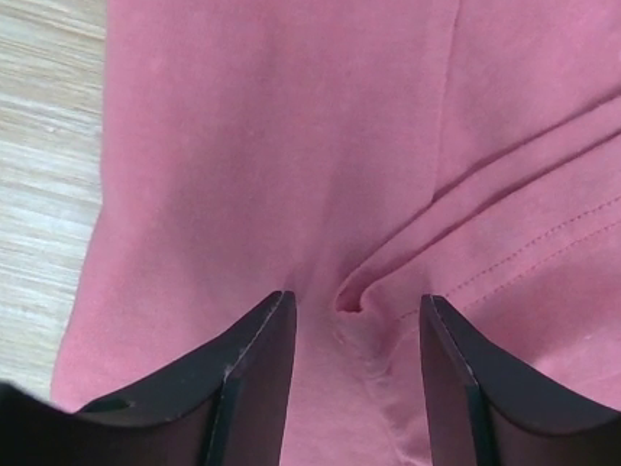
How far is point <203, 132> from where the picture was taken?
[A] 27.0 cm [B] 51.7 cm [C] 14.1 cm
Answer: C
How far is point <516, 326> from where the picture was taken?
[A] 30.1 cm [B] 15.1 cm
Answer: B
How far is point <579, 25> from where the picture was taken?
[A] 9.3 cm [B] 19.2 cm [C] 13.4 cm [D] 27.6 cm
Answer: C
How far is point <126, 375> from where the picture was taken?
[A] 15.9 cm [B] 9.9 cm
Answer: A
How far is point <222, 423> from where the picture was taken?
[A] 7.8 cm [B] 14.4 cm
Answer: A
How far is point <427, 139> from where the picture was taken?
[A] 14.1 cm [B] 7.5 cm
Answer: A
